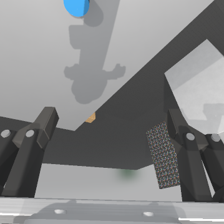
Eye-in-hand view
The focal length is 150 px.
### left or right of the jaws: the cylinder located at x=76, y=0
left

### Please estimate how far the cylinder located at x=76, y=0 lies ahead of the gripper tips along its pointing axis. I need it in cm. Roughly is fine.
roughly 19 cm

